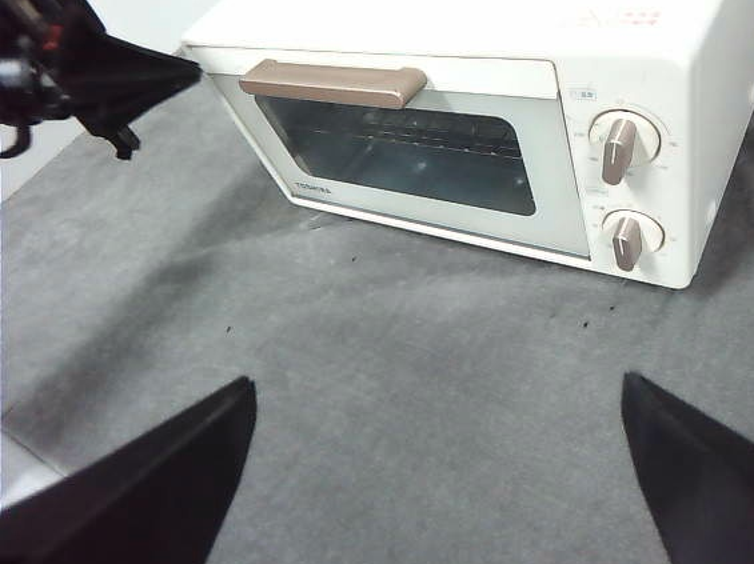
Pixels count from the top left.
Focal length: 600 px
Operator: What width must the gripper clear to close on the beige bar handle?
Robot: approx. 2.3 cm
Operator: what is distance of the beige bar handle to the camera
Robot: approx. 35.4 cm
